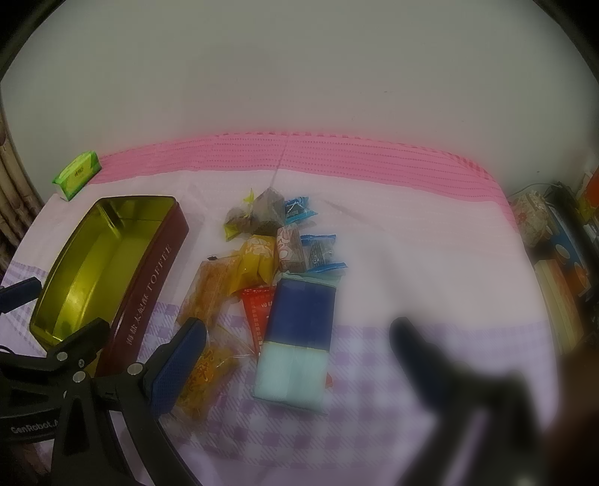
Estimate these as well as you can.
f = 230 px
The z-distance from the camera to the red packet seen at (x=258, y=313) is 20 cm.
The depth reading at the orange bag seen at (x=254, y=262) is 21 cm.
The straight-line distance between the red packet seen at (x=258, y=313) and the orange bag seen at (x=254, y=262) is 5 cm.
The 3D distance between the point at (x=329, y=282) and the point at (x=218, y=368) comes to 13 cm.
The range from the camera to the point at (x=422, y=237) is 28 cm.
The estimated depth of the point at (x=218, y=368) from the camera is 17 cm.
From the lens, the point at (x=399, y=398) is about 17 cm away.
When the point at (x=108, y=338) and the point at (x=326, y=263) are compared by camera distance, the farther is the point at (x=326, y=263).
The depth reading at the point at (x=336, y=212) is 30 cm.
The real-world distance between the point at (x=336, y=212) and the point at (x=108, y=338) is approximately 30 cm.
